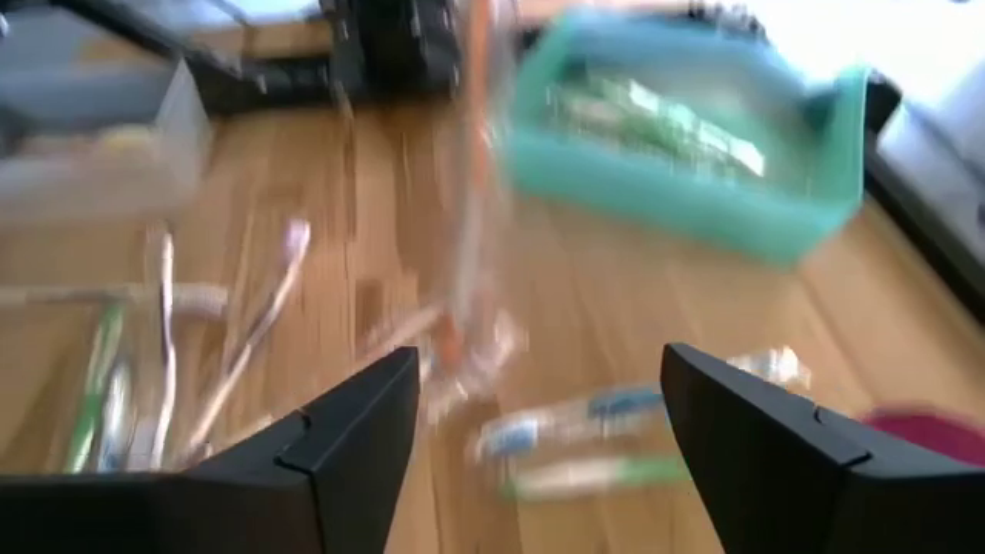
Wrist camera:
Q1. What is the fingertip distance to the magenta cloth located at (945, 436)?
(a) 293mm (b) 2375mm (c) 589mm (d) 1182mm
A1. (a)

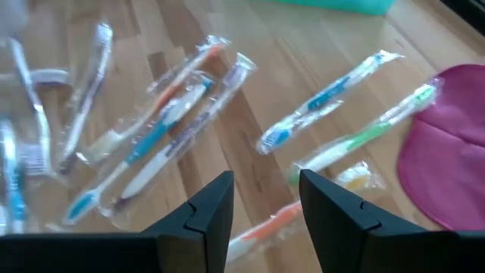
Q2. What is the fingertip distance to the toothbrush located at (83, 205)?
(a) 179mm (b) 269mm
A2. (a)

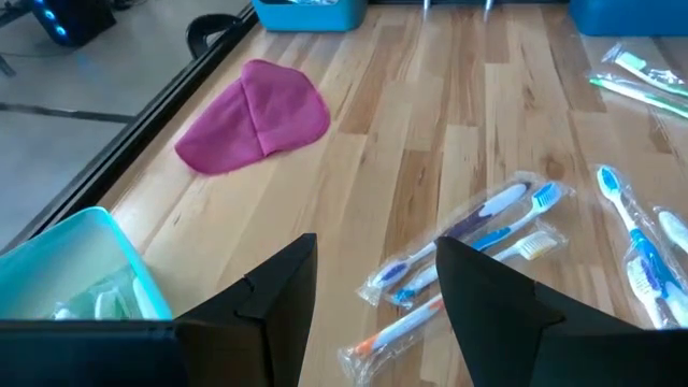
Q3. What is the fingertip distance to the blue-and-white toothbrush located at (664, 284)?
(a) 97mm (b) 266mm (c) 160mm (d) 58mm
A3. (b)

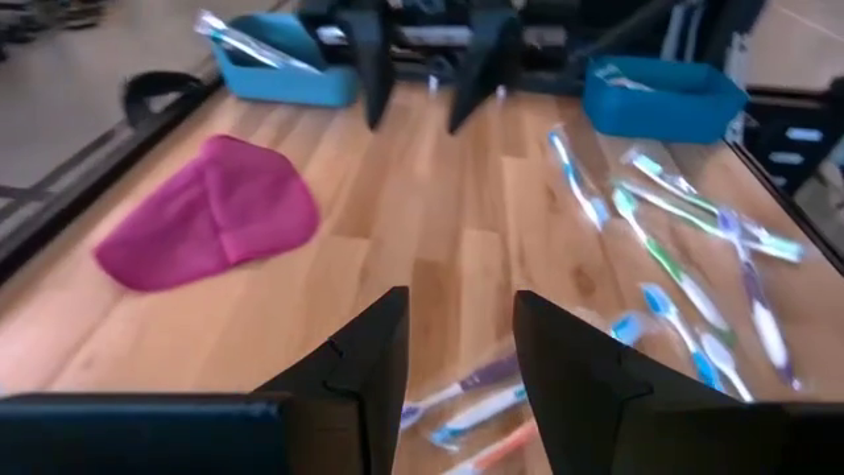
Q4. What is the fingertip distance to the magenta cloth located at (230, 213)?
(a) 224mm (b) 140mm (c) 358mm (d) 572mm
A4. (c)

